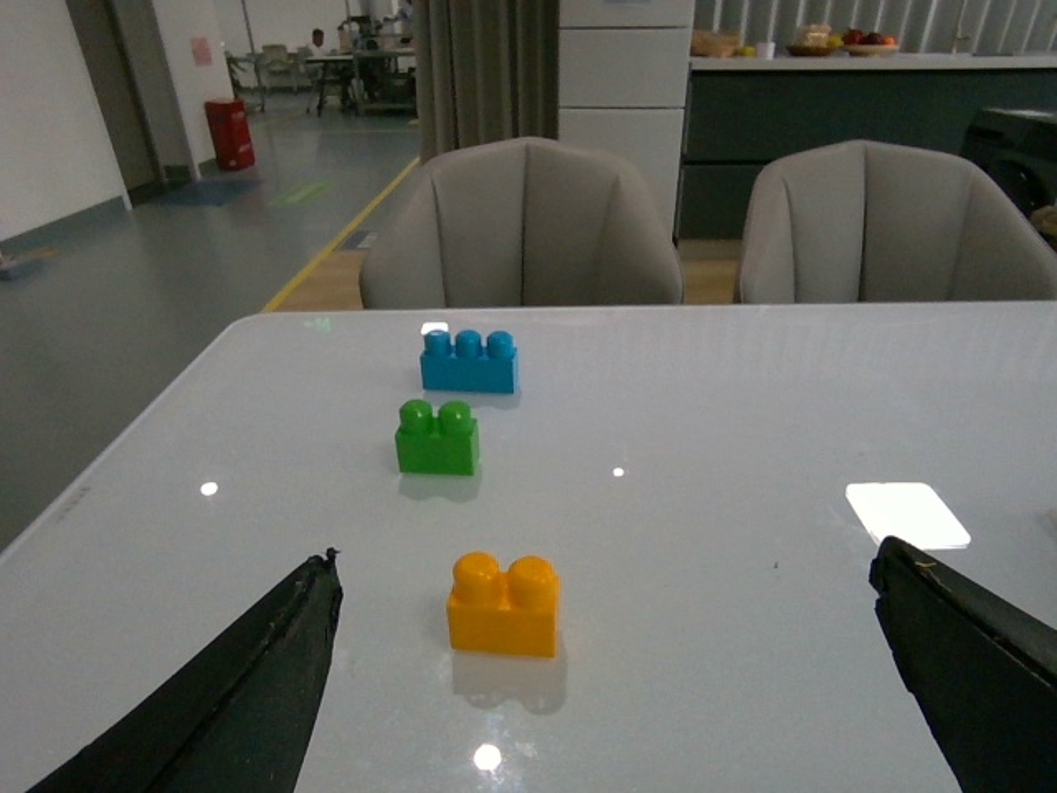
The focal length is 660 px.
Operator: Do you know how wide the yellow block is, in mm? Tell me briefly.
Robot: Around 63 millimeters across.
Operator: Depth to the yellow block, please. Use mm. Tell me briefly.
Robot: Close to 377 millimeters.
